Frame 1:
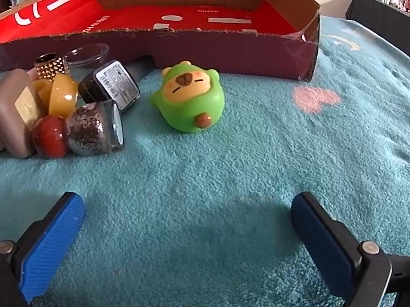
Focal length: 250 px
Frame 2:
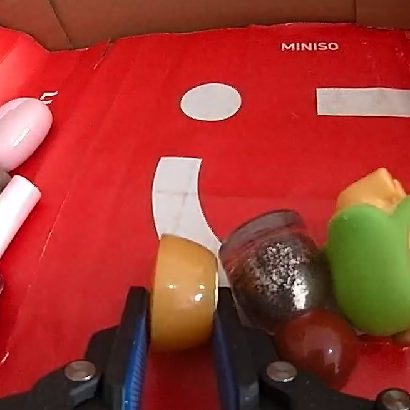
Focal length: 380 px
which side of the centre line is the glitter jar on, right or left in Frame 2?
Right.
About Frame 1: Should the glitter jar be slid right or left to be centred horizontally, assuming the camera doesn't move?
Right.
